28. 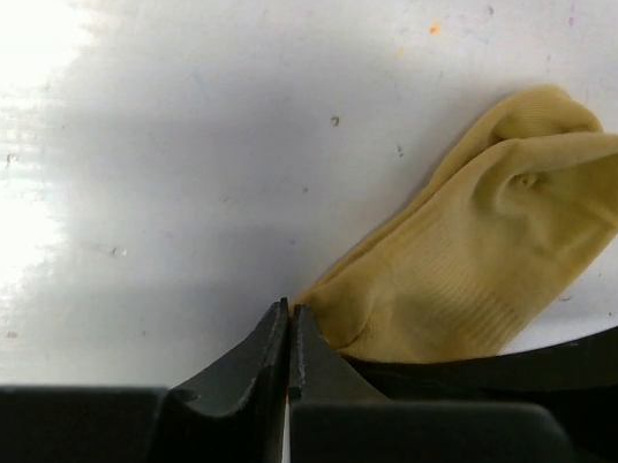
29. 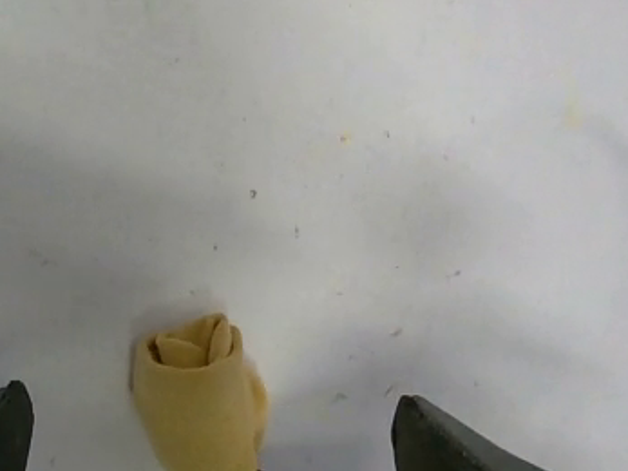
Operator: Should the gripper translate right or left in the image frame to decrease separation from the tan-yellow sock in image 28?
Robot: Right
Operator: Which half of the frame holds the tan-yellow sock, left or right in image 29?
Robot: Left
